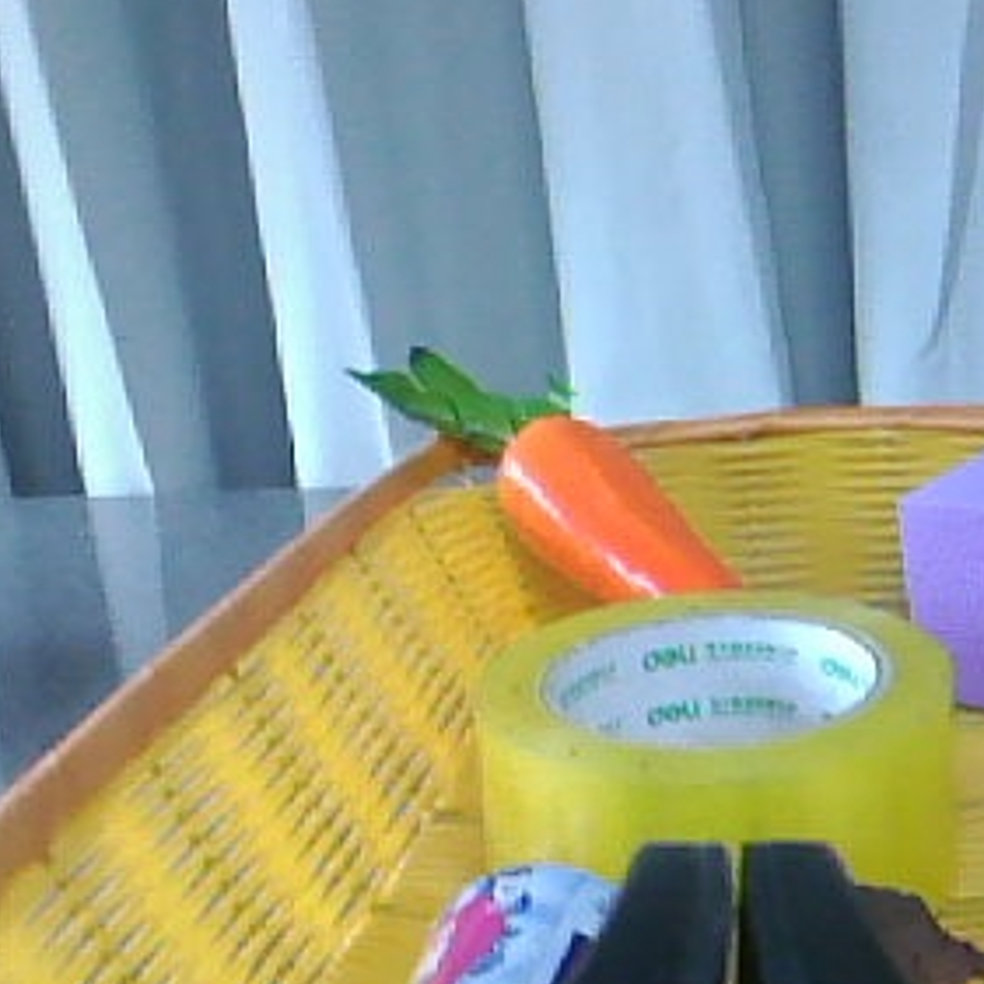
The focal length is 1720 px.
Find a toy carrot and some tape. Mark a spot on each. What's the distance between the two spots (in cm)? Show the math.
Toy carrot: at (583, 502), depth: about 52.4 cm
Tape: at (817, 754), depth: about 35.5 cm
Difference across the image: about 8.4 cm
Depth difference = 52.4 - 35.5 = 16.9 cm
Distance = sqrt(difference across the image^2 + depth difference^2) = sqrt(8.4^2 + 16.9^2) = 18.9 cm
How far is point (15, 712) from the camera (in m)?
0.57
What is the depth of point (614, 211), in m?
0.76
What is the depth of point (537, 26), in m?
0.74
